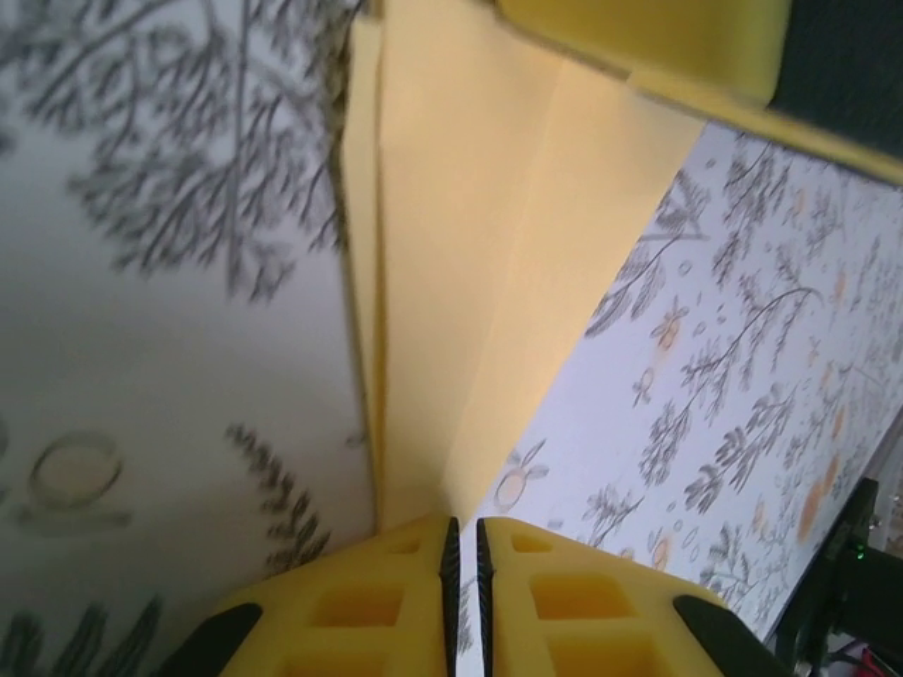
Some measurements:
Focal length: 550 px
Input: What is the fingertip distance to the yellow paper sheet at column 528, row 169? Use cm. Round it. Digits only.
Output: 6
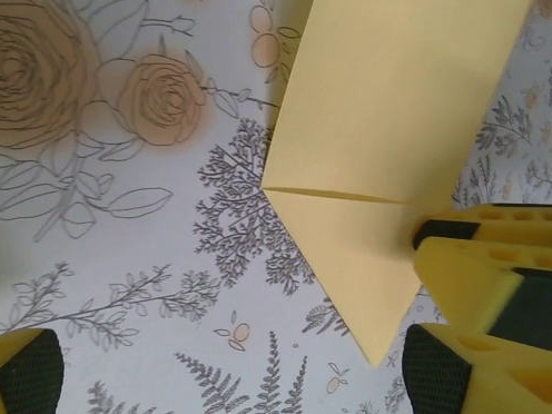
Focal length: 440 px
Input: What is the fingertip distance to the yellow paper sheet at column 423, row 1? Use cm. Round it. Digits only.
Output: 14
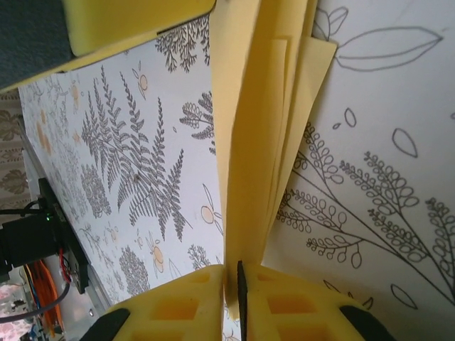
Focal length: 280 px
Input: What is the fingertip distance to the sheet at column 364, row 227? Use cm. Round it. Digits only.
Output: 5
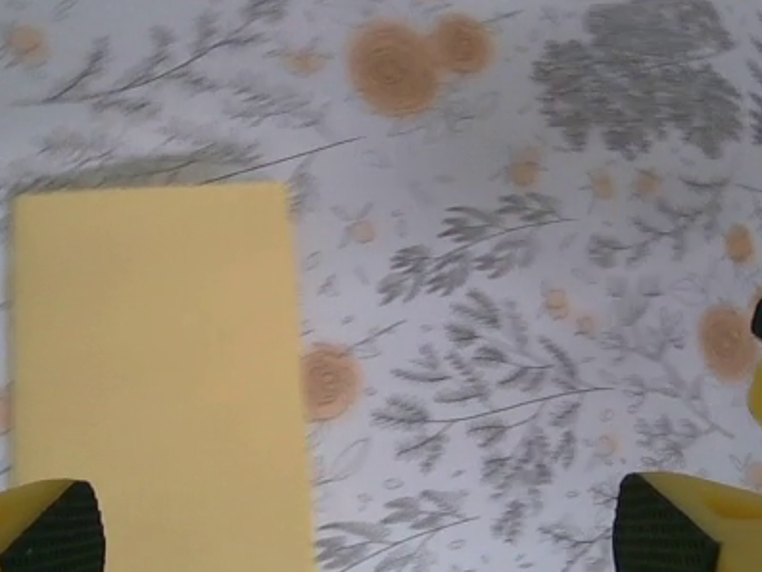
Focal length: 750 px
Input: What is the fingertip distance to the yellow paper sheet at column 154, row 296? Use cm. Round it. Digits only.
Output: 19
